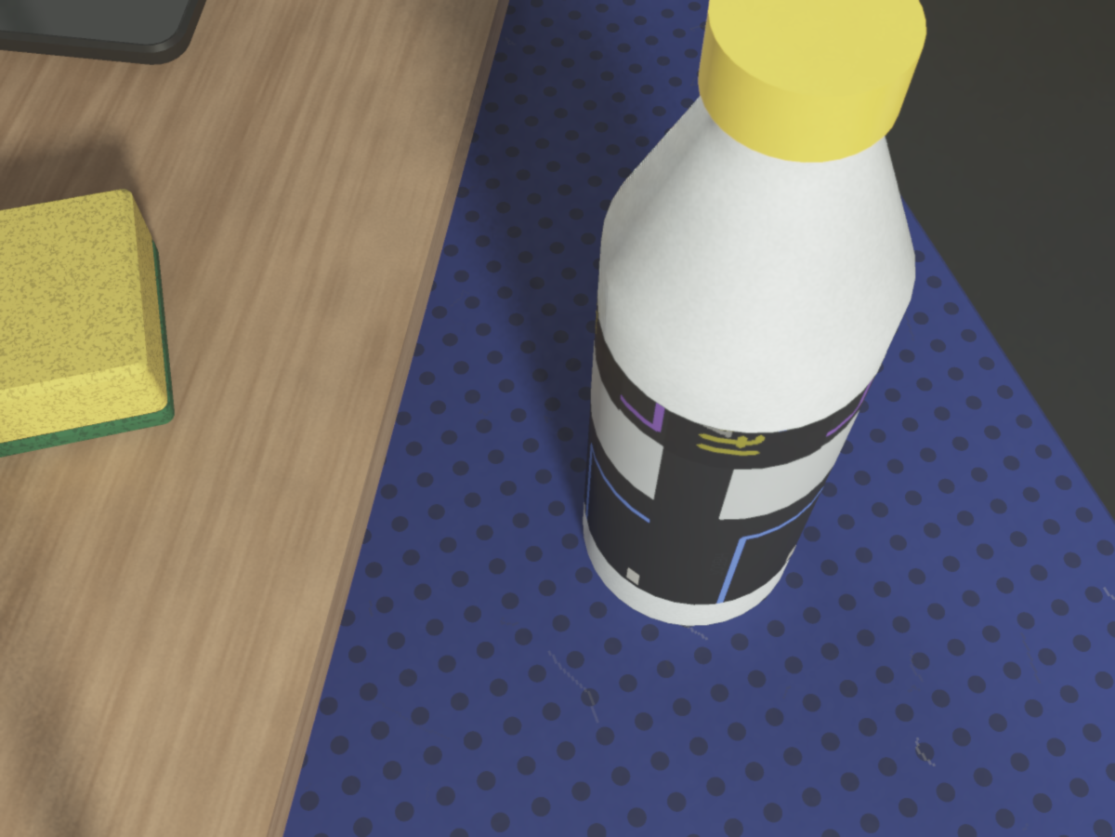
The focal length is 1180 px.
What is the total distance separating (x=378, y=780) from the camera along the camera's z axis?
0.28m

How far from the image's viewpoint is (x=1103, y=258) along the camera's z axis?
148.1 centimetres

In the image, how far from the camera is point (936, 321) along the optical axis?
1.139ft

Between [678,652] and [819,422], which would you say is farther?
[678,652]

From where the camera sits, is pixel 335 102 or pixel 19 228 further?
pixel 335 102

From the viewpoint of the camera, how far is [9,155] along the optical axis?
356 millimetres

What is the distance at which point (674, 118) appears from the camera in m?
0.39

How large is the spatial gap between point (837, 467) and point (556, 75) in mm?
165

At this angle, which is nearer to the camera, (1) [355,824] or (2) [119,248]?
(1) [355,824]

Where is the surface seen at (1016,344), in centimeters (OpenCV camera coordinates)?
(55.0, -8.9, 141.7)

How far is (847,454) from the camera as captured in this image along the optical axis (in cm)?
32.5

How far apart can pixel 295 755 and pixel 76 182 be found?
18.5 cm

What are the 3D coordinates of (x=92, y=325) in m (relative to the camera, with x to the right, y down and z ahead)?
(-0.115, -0.023, 0.293)

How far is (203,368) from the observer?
0.32 metres

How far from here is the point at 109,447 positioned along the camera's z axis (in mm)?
308

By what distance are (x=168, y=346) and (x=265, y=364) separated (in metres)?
0.03

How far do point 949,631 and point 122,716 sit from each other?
0.20 m
